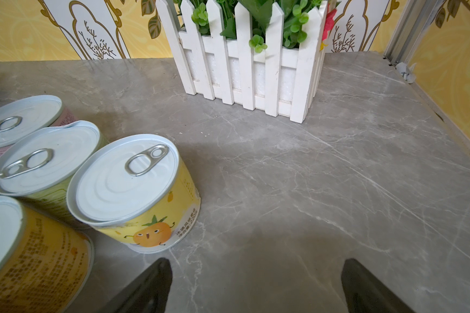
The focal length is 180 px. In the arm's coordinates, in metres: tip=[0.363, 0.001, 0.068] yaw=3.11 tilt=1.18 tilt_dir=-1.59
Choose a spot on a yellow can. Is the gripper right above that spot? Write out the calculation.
Yellow can: at (133, 191)
Going straight down, the gripper lands at: (255, 290)
Offset right in the image: about -0.088 m
Offset up in the image: about 0.048 m
Image right, in the arm's axes = (cos(yaw), sin(yaw)) = (cos(3.11), sin(3.11)) = (-1.000, 0.032)
Image up, in the arm's axes = (-sin(yaw), cos(yaw)) = (-0.032, -1.000)
Move = offset right * image right + offset up * image up = -0.088 * (-1.000, 0.032) + 0.048 * (-0.032, -1.000) = (0.086, -0.051) m
Goal = tip + move = (0.363, 0.001) + (0.086, -0.051) = (0.449, -0.050) m
Length of the move = sqrt(0.086^2 + (-0.051)^2) = 0.100 m
Lined up (within 0.02 m)? 0.100 >= 0.02, so no
